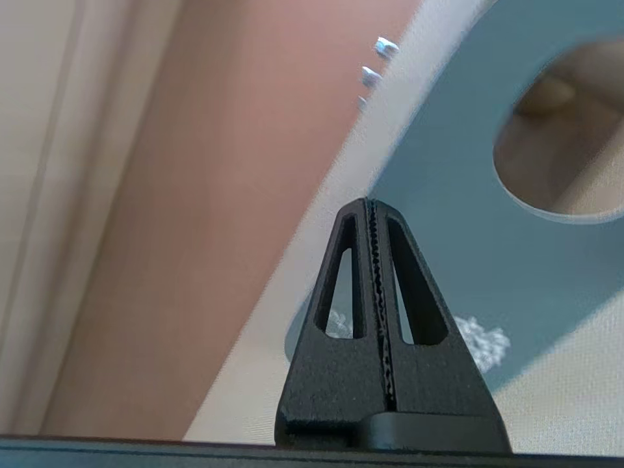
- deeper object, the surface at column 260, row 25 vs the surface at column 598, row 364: the surface at column 260, row 25
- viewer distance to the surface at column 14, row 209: 17 in
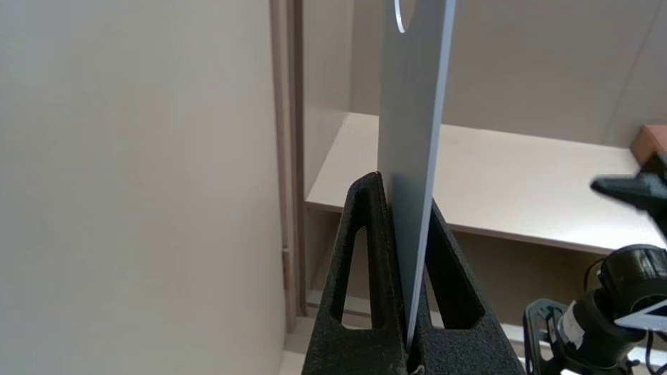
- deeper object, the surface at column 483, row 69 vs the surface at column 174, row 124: the surface at column 483, row 69
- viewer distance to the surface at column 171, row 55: 17 in
